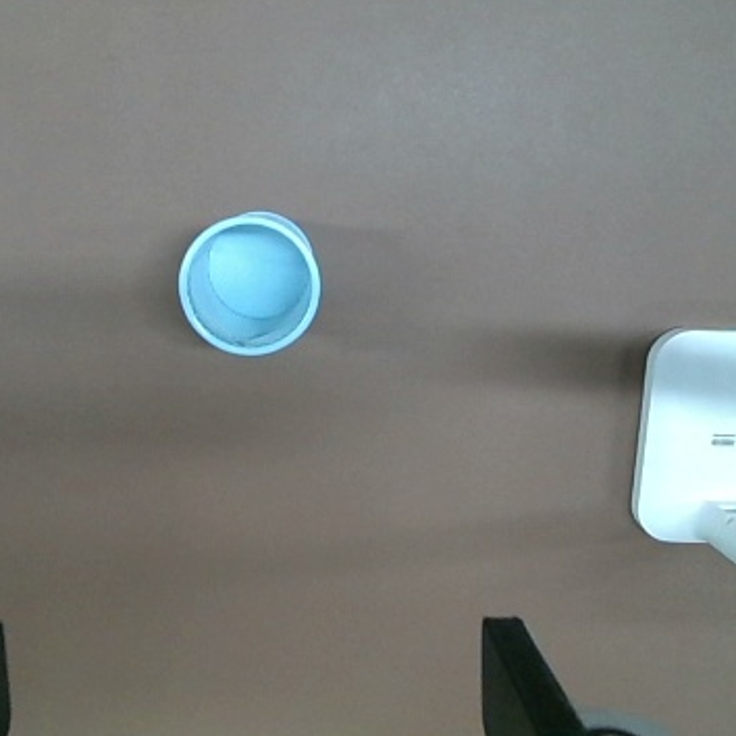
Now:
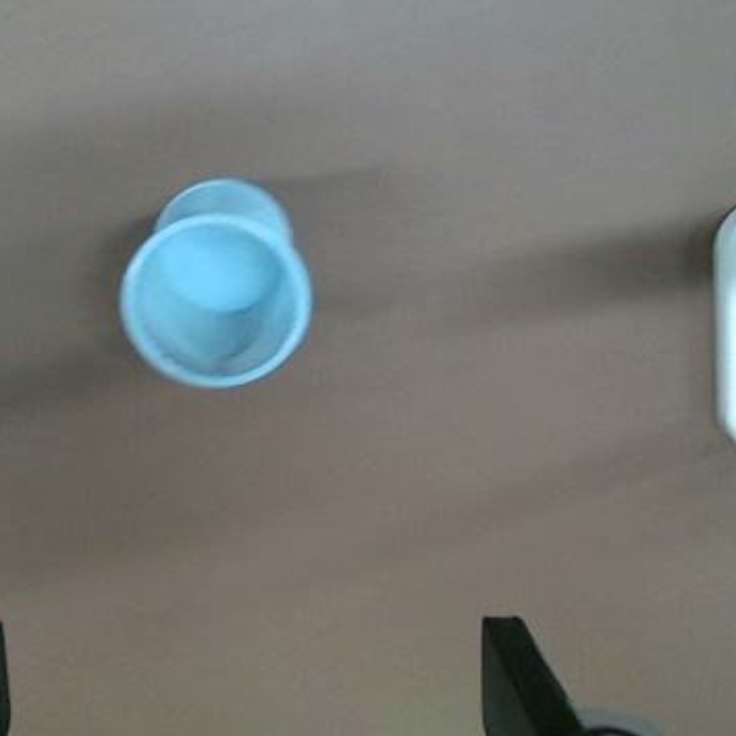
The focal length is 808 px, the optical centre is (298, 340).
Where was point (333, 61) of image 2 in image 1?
[379, 145]
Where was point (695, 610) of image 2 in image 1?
[586, 687]
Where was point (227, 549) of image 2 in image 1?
[197, 523]
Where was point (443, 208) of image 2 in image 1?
[438, 276]
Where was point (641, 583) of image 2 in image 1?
[542, 648]
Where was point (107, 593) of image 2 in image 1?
[85, 538]
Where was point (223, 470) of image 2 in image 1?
[213, 451]
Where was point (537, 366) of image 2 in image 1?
[488, 425]
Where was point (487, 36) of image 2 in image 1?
[497, 154]
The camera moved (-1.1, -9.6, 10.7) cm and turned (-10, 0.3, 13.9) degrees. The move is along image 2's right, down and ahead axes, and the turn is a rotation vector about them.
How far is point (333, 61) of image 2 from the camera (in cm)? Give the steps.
Same point in image 1: (379, 145)
Lens distortion: small
Corrected for the turn = (379, 145) rotated by (10, -0.3, -13.9) degrees = (310, -26)
Disparity in y = -26 - 61 = -87 px
Pixels from centre = -26 - 340 = -366 px
Depth = (focal length * move down - pixels from centre * move ahead) / disparity = (808 * (-9.6) - (-366) * 10.7) / (-87) = (-7756.8 - (-3916.2)) / (-87) = -3840.6 / (-87) = 44.1 cm
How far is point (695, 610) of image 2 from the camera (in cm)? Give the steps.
Same point in image 1: (586, 687)
Lens distortion: small
Corrected for the turn = (586, 687) rotated by (10, -0.3, -13.9) degrees = (622, 458)
Disparity in y = 458 - 610 = -152 px
Pixels from centre = 458 - 340 = 118 px
Depth = (focal length * move down - pixels from centre * move ahead) / disparity = (808 * (-9.6) - 118 * 10.7) / (-152) = (-7756.8 - 1262.6) / (-152) = -9019.4 / (-152) = 59.3 cm
